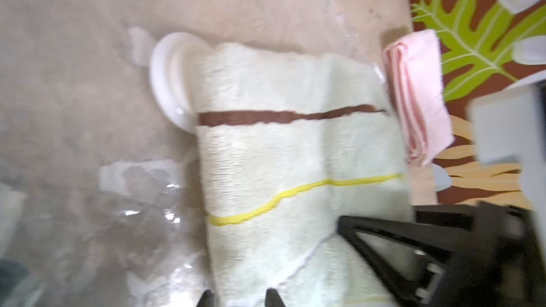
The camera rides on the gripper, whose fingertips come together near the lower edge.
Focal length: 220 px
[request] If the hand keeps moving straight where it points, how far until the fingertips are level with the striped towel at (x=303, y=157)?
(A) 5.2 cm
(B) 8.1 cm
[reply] (B) 8.1 cm
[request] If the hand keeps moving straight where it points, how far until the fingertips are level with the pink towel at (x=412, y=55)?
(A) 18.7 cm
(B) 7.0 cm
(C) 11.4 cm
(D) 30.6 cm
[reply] (D) 30.6 cm
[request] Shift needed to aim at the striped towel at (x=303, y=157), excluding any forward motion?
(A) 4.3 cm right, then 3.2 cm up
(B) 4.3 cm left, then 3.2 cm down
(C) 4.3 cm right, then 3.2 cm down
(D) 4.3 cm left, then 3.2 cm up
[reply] (A) 4.3 cm right, then 3.2 cm up
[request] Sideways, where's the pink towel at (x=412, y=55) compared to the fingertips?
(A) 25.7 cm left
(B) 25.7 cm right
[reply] (B) 25.7 cm right
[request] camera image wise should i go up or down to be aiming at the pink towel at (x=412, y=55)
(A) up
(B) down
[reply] (A) up
